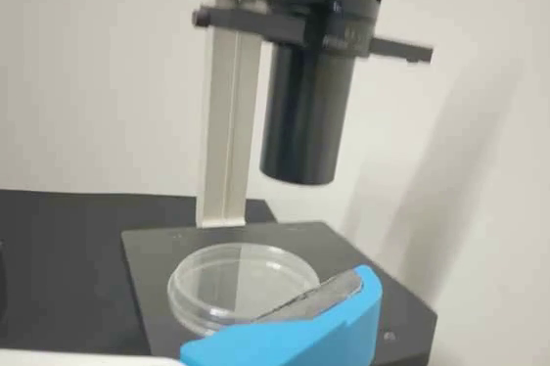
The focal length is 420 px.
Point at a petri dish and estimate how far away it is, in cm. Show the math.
Location: (225, 285)
Edge pixels: (170, 302), (306, 261)
Apparent size = √((306 - 170)² + (302 - 261)²) = 142 px
Real size ≈ 8.9 cm
Depth = focal length × real size / apparent size = 420 × 8.9 / 142 = 26.3 cm
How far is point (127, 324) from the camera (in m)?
0.507
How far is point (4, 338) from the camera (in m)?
0.460
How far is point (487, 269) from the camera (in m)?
0.341
